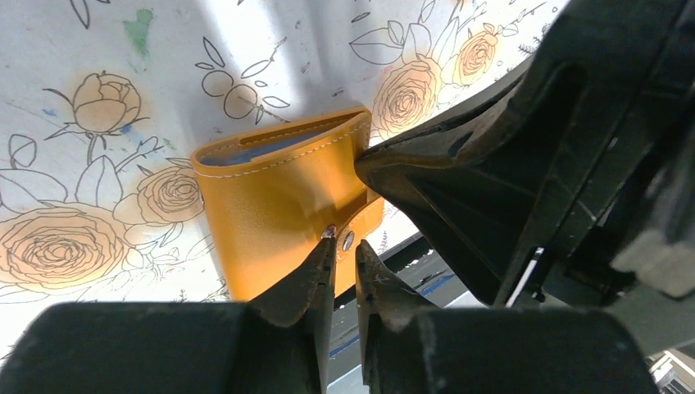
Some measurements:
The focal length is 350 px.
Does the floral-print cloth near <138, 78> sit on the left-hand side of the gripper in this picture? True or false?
true
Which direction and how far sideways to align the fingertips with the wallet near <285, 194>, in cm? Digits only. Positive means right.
-2.1
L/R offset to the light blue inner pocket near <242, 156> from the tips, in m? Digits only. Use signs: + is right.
-0.036
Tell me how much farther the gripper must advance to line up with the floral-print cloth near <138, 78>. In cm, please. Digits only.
1.0
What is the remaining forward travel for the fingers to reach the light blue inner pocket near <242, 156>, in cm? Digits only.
1.0
